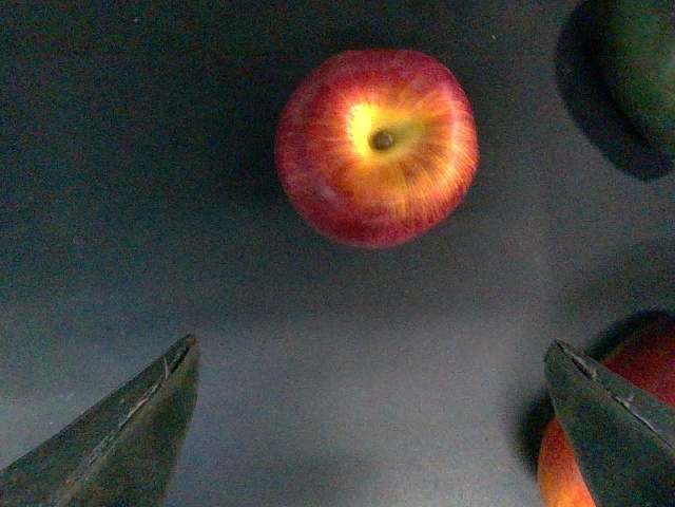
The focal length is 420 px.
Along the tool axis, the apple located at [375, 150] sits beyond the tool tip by 71 millimeters.
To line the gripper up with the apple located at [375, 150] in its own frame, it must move 29 millimeters up.
